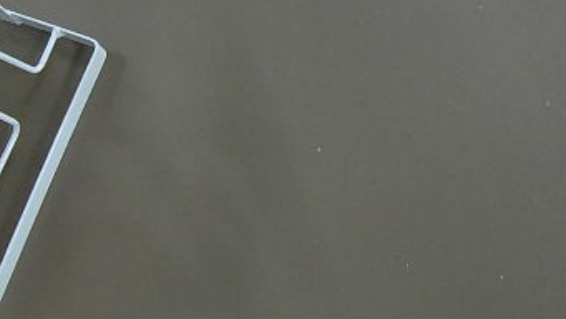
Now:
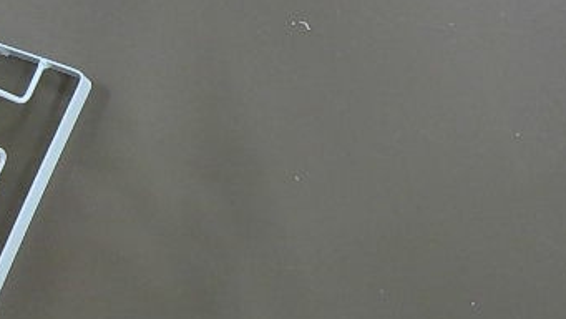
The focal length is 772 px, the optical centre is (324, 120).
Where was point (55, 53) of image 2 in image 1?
[69, 21]
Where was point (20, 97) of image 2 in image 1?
[34, 66]
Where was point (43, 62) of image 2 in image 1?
[57, 30]
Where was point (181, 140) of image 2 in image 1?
[199, 110]
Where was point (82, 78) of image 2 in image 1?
[96, 47]
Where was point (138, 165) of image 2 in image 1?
[155, 136]
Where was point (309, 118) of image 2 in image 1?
[331, 88]
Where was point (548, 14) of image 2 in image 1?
out of view
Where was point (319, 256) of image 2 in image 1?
[342, 229]
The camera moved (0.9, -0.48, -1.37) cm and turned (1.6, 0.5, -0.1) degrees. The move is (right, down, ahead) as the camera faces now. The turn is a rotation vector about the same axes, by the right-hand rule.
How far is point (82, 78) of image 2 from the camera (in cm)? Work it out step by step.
Match in image 1: (96, 47)
Lens distortion: small
Corrected for the turn = (96, 47) rotated by (-1.6, -0.5, 0.1) degrees = (89, 68)
Shift in y = 68 - 78 = -10 px
Pixels from centre = 68 - 120 = -52 px
Depth = (focal length · move down - pixels from centre · move ahead) / shift = (772 · (-0.48) - (-52) · (-1.37)) / (-10) = (-370.56 - 71.24) / (-10) = -441.8 / (-10) = 44.2 cm
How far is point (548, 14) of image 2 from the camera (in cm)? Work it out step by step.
Match in image 1: out of view, so can't triangulate
Depth by eye ≈ 45.2 cm
